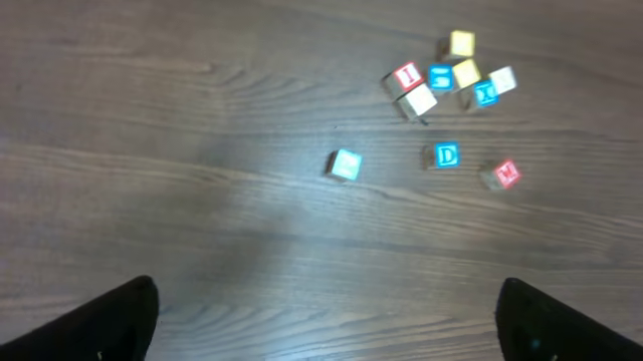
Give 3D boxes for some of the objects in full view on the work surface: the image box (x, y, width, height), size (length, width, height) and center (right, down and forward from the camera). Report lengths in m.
- white wooden block: [383, 62, 41, 37], [0.034, 0.031, 0.031], [0.104, -0.126, 0.417] m
- white wooden block: [398, 83, 39, 36], [0.035, 0.032, 0.031], [0.120, -0.099, 0.419] m

